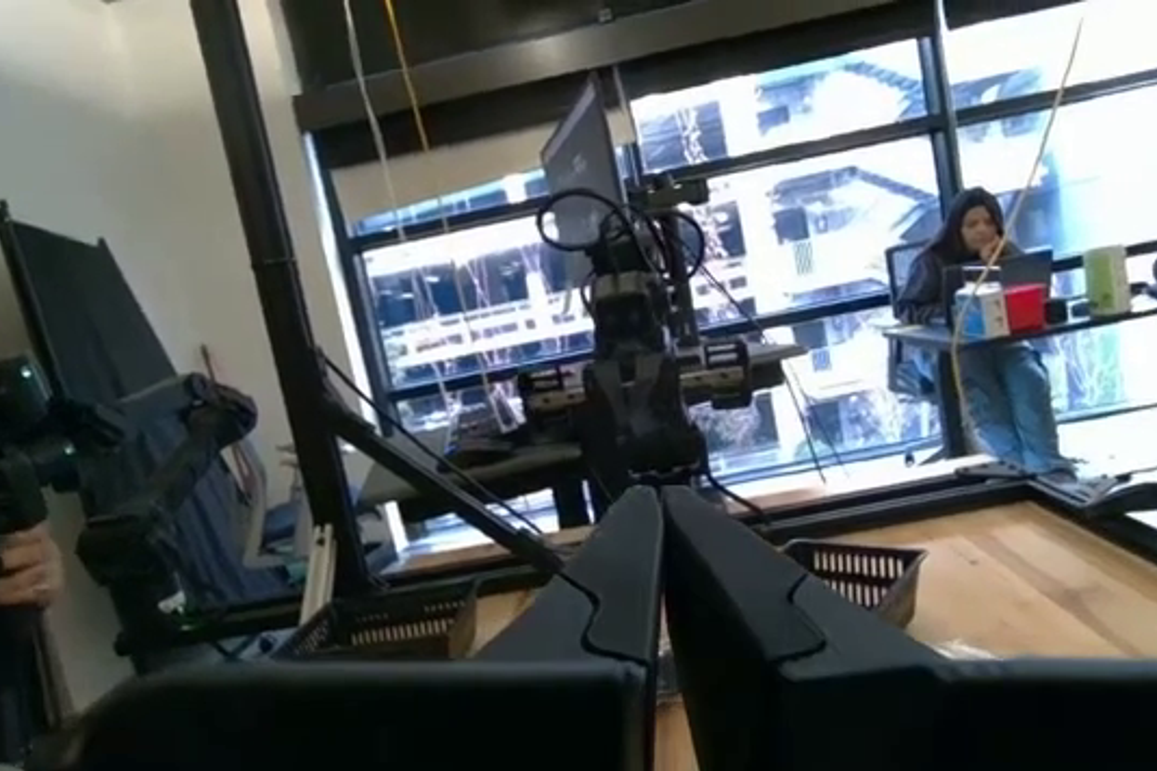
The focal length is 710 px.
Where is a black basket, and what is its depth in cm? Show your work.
Position in the image: (378, 629)
Edges: (289, 639), (474, 620)
Span in pixels = √((474 − 289)² + (639 − 620)²) = 186 px
Actual span ≈ 16.1 cm
Distance from the camera = focal length × actual span / span in pixels = 710 × 16.1 / 186 = 61.5 cm
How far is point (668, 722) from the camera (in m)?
0.467
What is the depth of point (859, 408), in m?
3.435
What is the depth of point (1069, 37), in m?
3.246
